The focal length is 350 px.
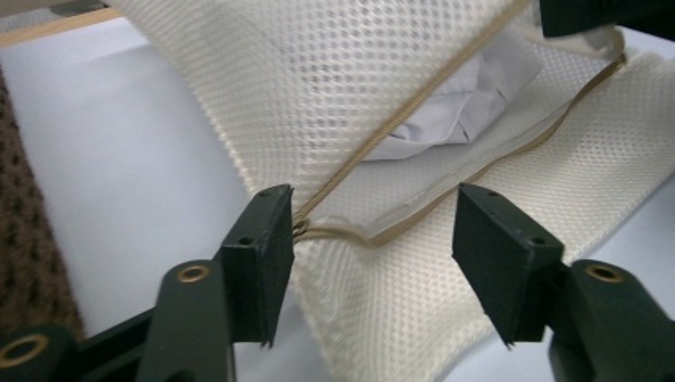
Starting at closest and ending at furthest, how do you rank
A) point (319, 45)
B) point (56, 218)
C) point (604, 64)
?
point (319, 45) < point (56, 218) < point (604, 64)

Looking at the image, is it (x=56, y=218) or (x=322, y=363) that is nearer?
(x=322, y=363)

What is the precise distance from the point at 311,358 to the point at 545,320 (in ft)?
0.322

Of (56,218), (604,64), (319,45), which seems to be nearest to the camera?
(319,45)

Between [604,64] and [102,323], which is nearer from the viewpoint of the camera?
[102,323]

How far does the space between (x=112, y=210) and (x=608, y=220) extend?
0.881ft

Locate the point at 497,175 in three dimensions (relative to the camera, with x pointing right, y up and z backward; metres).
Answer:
(0.094, 0.009, -0.204)

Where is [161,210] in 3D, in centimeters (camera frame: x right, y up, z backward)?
(-9.7, -1.1, -18.9)

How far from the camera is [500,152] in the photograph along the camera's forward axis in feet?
0.708

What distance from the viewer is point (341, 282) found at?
15.4cm

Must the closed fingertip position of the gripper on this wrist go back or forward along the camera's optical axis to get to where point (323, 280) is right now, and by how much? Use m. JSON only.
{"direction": "forward", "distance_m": 0.037}

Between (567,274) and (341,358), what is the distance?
3.93 inches

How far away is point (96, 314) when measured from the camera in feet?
0.505

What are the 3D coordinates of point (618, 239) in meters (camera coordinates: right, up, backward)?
(0.144, -0.025, -0.176)

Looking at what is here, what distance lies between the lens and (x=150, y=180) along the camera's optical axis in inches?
7.99

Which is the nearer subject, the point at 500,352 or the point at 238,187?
the point at 500,352

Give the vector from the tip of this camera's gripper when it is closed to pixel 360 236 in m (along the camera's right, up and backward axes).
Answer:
(0.002, -0.015, -0.056)

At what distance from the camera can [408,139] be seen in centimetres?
20.4

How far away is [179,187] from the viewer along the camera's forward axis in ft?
0.653

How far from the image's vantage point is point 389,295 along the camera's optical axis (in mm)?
159

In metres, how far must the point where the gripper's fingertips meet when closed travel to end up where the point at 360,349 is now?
0.065

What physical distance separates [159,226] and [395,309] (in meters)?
0.128

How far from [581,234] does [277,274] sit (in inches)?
6.71

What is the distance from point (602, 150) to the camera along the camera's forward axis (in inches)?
8.45

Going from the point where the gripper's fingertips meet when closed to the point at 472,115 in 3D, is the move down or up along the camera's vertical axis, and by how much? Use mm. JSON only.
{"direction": "up", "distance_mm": 55}

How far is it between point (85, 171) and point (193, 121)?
0.233 ft

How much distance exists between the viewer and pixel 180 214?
0.187m
